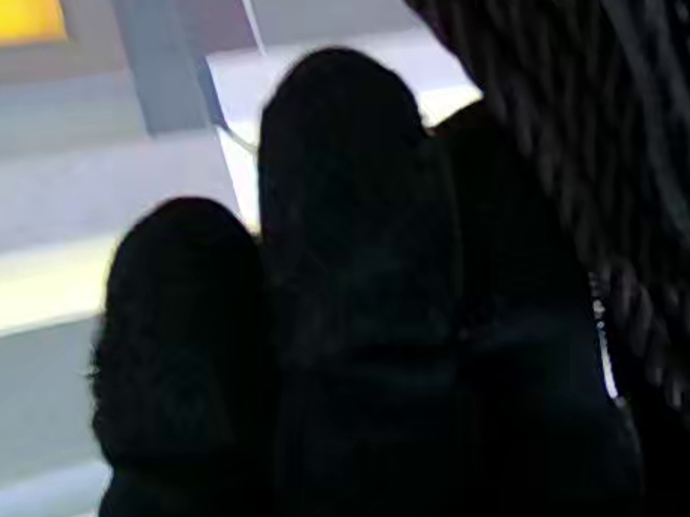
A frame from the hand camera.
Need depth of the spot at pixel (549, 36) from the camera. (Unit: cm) 7.7 cm.
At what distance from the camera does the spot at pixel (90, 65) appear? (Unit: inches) Maybe 15.1 in.
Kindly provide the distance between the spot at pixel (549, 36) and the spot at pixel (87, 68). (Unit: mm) Close to 335 mm.
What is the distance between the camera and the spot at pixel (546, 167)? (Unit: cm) Approximately 8.2 cm.
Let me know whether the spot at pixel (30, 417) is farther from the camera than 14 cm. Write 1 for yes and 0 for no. 1
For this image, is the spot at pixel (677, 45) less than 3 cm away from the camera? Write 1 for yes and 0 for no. 0
